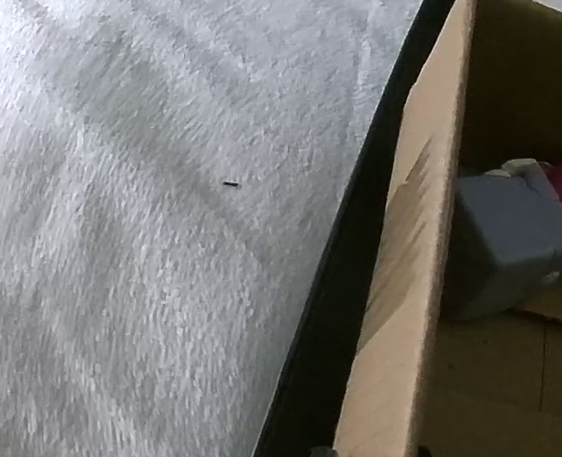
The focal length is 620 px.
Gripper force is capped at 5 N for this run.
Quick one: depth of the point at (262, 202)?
Approximately 24.3 cm

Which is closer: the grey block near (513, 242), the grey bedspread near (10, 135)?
The grey block

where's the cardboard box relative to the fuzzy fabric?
The cardboard box is to the right of the fuzzy fabric, with a dark strip between them.

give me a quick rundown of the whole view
A pale grey, fuzzy fabric fills the left side, with a tiny dark speck on it. On the right is an open cardboard box holding a grey-blue blocky item, with bits of something pale and red beside it. A dark strip runs diagonally between the fabric and the box.

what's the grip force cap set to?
5 N

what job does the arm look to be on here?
Possibly picking from or placing into a box

